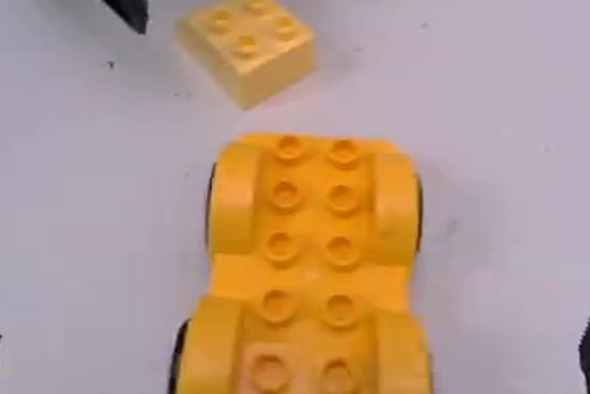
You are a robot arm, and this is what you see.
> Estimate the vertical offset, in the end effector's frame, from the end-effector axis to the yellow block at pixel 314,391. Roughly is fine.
Down: 5cm.
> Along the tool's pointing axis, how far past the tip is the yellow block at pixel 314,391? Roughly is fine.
Approx. 3cm.
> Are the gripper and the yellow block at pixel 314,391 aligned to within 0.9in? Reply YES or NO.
NO.
